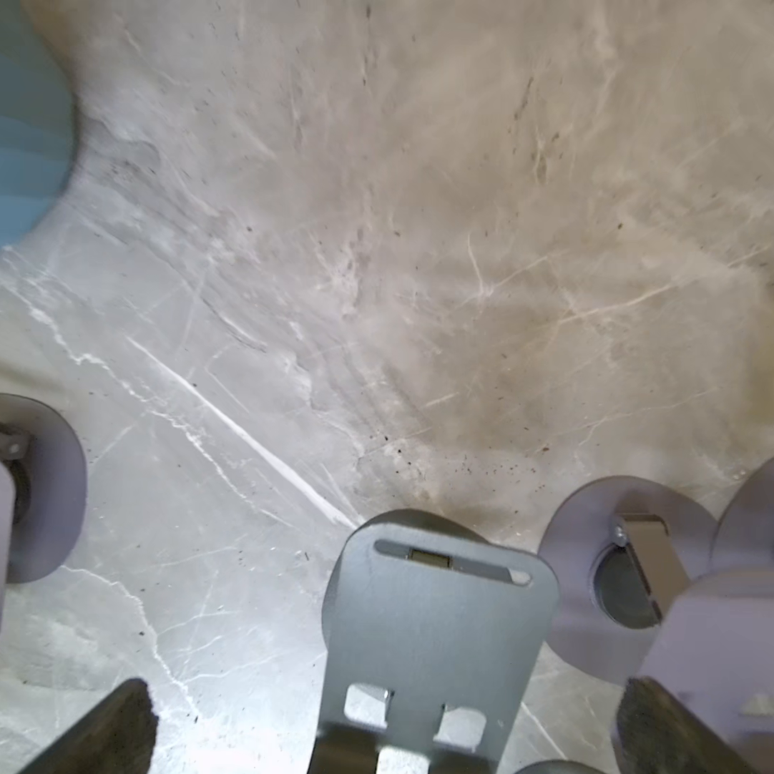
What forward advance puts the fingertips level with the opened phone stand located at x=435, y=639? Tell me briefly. Approx. 3.6cm.
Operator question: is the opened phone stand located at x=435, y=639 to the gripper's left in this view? No
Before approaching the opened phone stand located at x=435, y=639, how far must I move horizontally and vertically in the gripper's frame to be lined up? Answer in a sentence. It's 1.5cm to the right and 2.3cm down in the gripper's frame.
